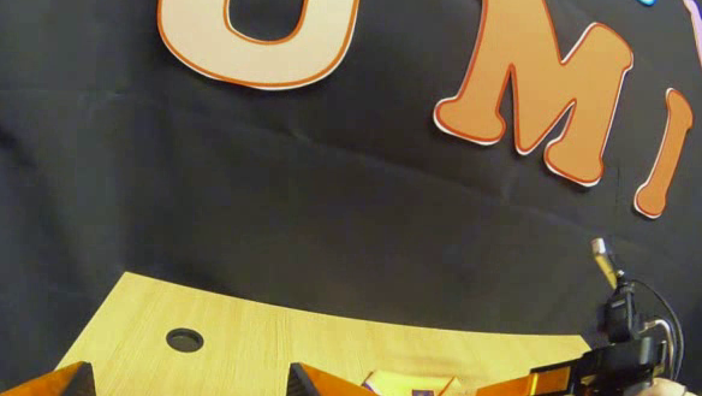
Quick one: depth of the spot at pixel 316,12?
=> about 46.8 cm
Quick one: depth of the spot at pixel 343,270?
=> about 64.8 cm
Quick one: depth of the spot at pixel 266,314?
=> about 60.7 cm
